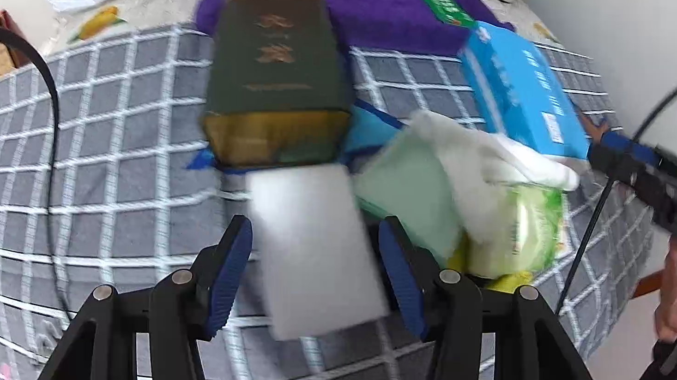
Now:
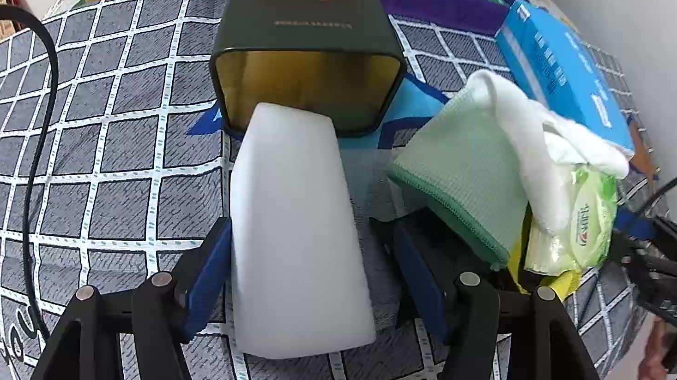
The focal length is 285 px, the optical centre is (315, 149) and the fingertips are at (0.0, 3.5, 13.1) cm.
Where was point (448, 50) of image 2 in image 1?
[411, 77]
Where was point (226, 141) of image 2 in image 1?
[218, 175]
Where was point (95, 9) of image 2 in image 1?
[92, 51]
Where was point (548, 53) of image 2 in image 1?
[503, 75]
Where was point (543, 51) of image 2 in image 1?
[499, 73]
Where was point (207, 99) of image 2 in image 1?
[200, 139]
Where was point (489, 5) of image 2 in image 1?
[452, 29]
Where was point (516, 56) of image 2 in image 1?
[476, 77]
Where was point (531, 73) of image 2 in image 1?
[489, 93]
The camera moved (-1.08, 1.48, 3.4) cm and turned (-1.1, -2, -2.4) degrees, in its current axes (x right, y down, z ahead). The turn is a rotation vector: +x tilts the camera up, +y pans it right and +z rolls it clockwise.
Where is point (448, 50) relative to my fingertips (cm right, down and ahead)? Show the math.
Match in image 1: (411, 77)
Lens distortion: too large to triangulate
Depth by eye: about 20.5 cm
Right of the camera: about 11.0 cm
Down from the camera: about -8.1 cm
From the fingertips = (right, down, depth) - fingertips = (11.0, -8.1, 20.5) - (0.0, 3.5, 13.1) = (11.0, -11.6, 7.4) cm
Between the fingers? no
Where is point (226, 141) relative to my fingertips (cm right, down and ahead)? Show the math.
Match in image 1: (218, 175)
Lens distortion: too large to triangulate
Depth by eye: about 14.0 cm
Right of the camera = (x - centre x) * depth / focal length = (226 - 315) * 14.0 / 285 = -4.4 cm
Down from the camera = (y - centre y) * depth / focal length = (141 - 149) * 14.0 / 285 = -0.4 cm
From the fingertips = (right, down, depth) - fingertips = (-4.4, -0.4, 14.0) - (0.0, 3.5, 13.1) = (-4.4, -3.9, 0.9) cm
Between the fingers? no
